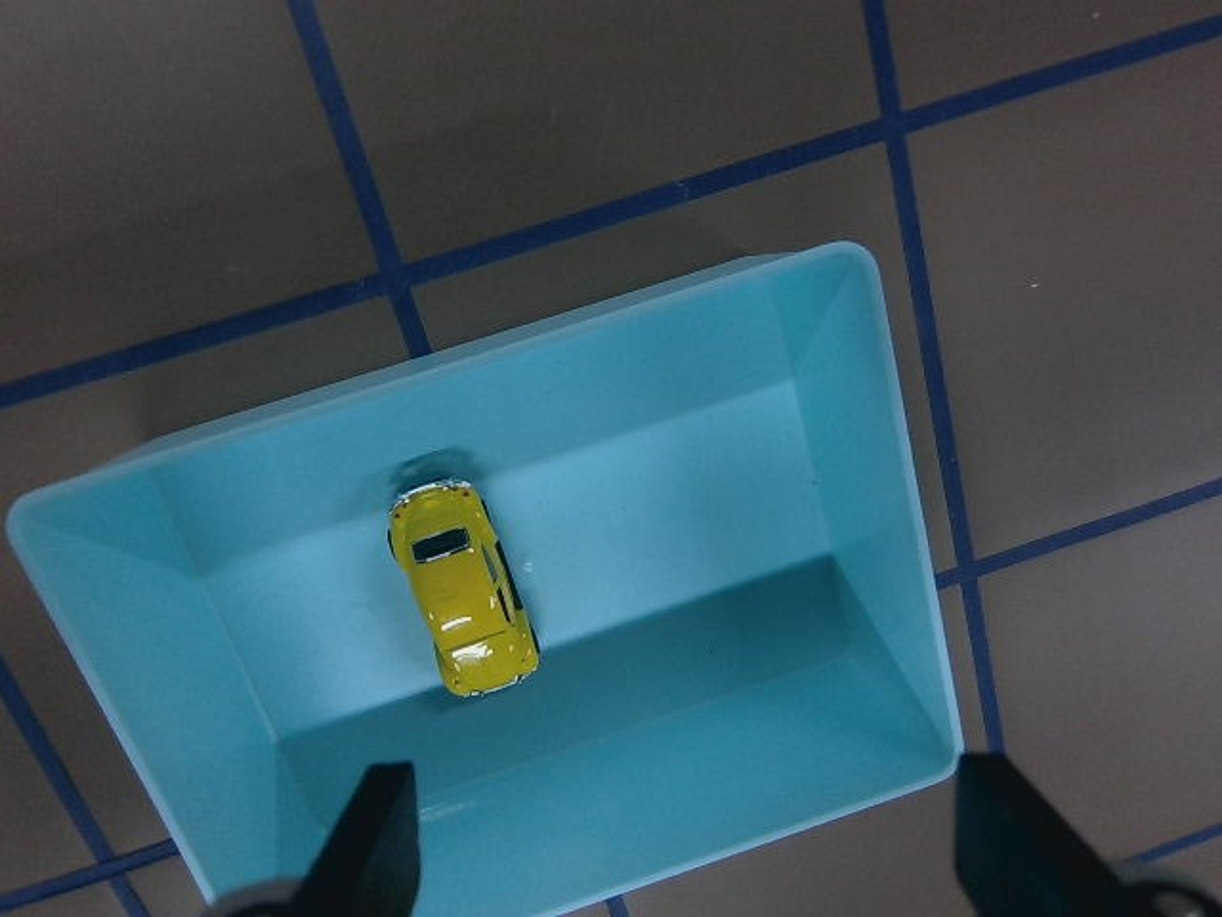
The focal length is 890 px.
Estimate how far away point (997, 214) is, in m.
0.43
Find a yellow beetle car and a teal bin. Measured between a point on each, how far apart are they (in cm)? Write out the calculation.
Yellow beetle car: pixel (461, 593), depth ≈ 40.1 cm
Teal bin: pixel (898, 478), depth ≈ 35.4 cm
Difference in the image plane ≈ 19.0 cm
Depth difference = 40.1 − 35.4 = 4.7 cm
Distance = √(difference in the image plane² + depth difference²) = √(19.0² + 4.7²) = 19.6 cm
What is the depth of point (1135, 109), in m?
0.42
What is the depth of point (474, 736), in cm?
46.1
